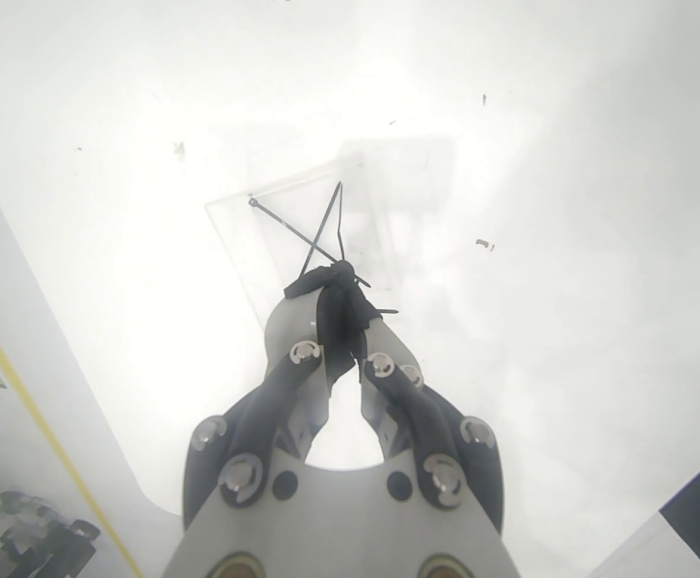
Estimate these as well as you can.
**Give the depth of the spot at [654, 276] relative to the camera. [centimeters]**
about 16.2 cm

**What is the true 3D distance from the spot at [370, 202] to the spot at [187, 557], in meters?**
about 0.170 m

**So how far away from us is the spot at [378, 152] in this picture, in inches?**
about 6.4 in

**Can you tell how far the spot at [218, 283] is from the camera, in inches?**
about 8.7 in

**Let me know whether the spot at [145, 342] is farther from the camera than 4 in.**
yes

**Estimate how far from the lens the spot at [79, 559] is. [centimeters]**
about 247.0 cm

